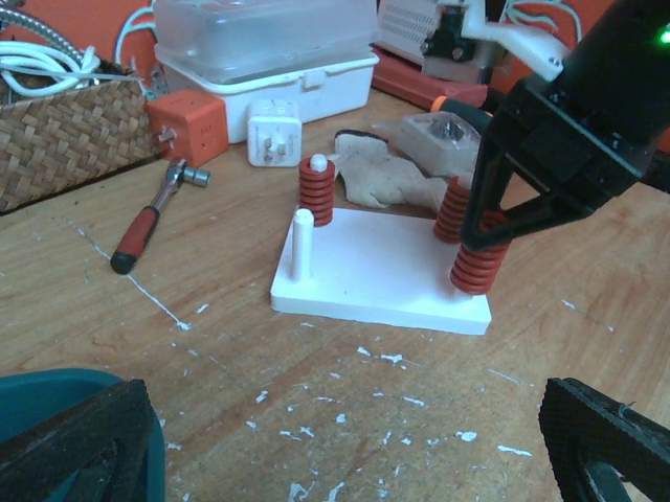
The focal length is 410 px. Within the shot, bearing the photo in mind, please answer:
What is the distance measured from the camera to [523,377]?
273 millimetres

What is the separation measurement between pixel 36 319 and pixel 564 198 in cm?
33.1

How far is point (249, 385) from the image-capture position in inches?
9.89

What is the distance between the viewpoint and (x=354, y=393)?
0.830 ft

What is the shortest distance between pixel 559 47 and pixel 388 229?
19.2 centimetres

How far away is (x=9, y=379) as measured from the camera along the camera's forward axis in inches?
6.73

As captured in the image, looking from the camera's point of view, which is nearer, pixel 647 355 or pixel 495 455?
pixel 495 455

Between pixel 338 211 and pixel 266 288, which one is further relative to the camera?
pixel 338 211

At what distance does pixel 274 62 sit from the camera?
1.521 feet

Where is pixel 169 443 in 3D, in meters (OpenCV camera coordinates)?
(-0.094, 0.102, 0.220)

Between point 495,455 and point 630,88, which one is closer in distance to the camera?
point 630,88

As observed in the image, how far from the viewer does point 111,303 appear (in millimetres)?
290

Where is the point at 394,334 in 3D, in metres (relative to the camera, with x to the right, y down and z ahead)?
(0.037, 0.056, 0.292)

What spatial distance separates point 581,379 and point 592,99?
0.621 ft

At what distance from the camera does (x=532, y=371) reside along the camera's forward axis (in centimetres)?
27.7

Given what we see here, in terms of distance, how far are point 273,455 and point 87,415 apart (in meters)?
0.166

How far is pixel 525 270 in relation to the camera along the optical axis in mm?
359

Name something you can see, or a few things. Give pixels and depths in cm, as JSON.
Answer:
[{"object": "white base plate", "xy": [387, 274], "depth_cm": 31.6}, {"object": "orange cube", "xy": [190, 126], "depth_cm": 40.5}, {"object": "large red spring", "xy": [481, 263], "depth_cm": 26.5}, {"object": "white plug adapter", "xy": [274, 135], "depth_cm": 42.9}, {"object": "red-handled hammer", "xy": [148, 220], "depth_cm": 33.6}, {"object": "cloth", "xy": [382, 173], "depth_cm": 40.4}]
